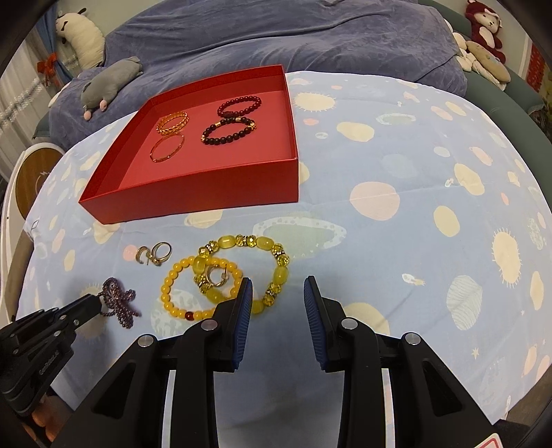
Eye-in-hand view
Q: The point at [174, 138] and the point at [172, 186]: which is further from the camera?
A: point at [174, 138]
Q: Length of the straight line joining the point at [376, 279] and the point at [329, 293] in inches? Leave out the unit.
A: 1.5
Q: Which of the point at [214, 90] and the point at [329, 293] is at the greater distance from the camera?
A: point at [214, 90]
